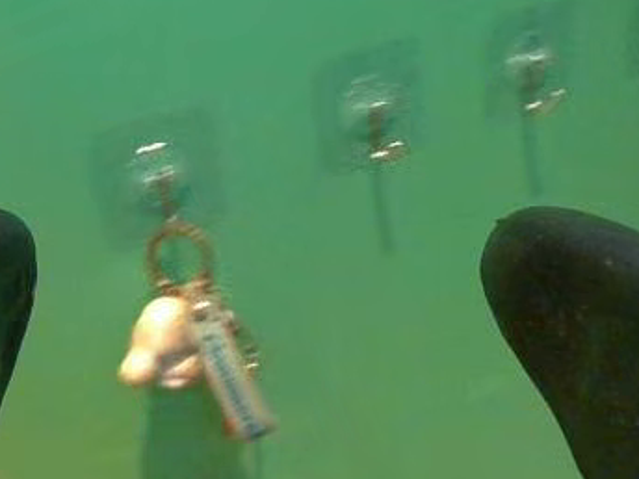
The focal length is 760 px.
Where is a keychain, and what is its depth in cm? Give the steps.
Location: (188, 338)
Endpoints: (119, 370), (235, 319)
Span in pixels = sqrt((235 - 119)**2 + (370 - 319)**2) = 127 px
Physical span ~ 4.8 cm
Depth = focal length * physical span / span in pixels = 760 * 4.8 / 127 = 28.7 cm
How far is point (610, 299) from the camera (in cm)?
7.8
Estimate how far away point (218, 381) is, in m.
0.282
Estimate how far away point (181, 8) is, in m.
0.272
